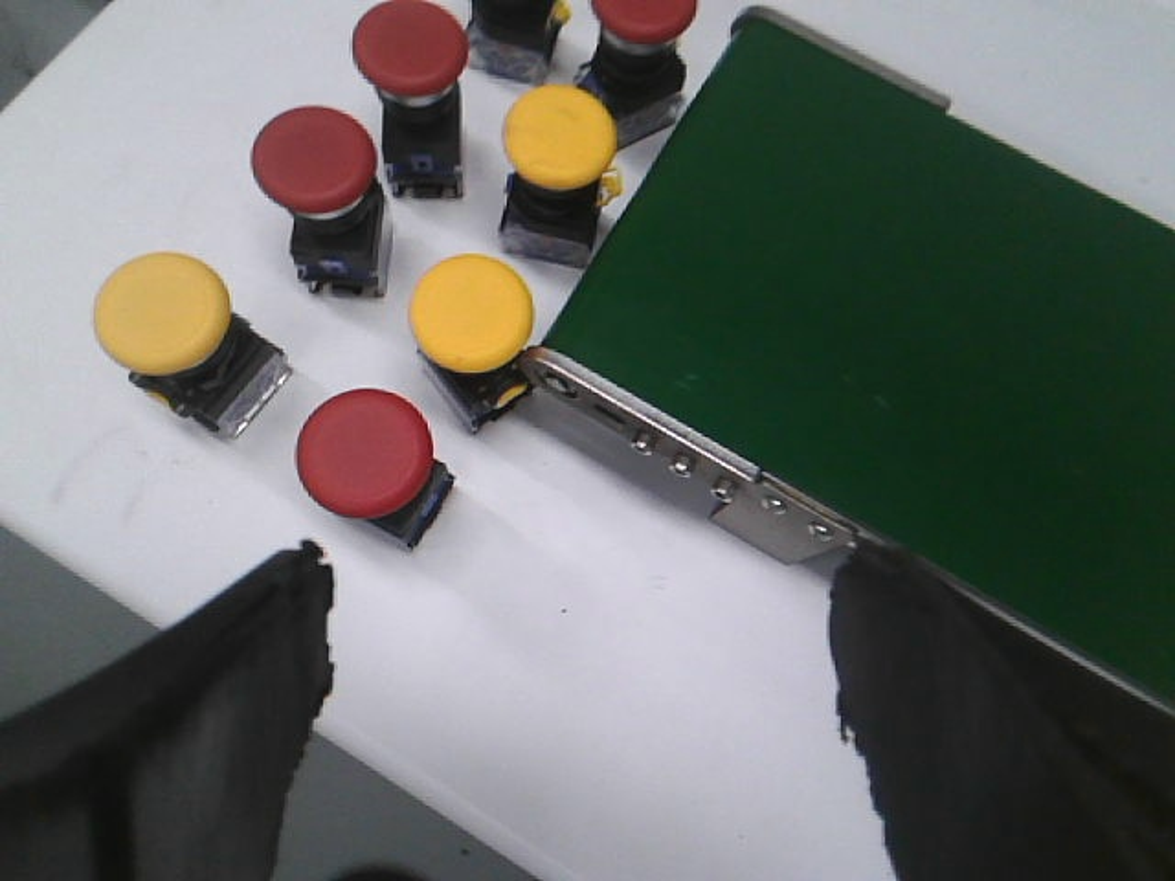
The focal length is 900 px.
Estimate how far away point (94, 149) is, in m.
0.361
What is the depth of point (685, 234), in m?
0.293
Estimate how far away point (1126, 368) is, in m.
0.293
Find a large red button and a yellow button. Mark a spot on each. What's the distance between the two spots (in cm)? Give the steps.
Large red button: pixel (410, 46), depth ≈ 30.0 cm
Yellow button: pixel (160, 307), depth ≈ 26.5 cm
Gap in the image plane ≈ 11.1 cm
Depth gap = 30.0 - 26.5 = 3.5 cm
Distance = √(gap in the image plane² + depth gap²) = √(11.1² + 3.5²) = 11.6 cm
